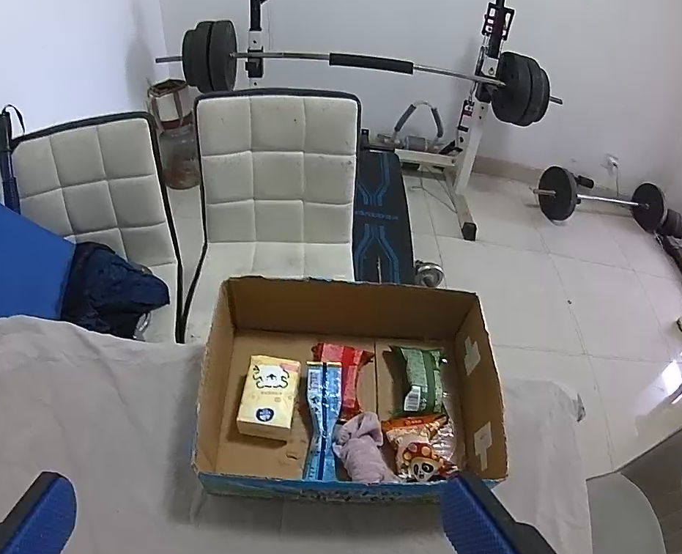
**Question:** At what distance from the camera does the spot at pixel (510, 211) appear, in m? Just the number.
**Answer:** 2.132

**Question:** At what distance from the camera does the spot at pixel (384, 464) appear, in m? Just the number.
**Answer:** 0.470

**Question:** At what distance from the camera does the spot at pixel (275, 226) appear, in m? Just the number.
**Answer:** 1.144

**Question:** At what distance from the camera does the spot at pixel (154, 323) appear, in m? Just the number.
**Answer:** 0.954

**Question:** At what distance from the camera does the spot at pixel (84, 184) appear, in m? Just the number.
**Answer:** 0.904

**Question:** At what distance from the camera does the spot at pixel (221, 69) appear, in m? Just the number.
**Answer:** 1.508

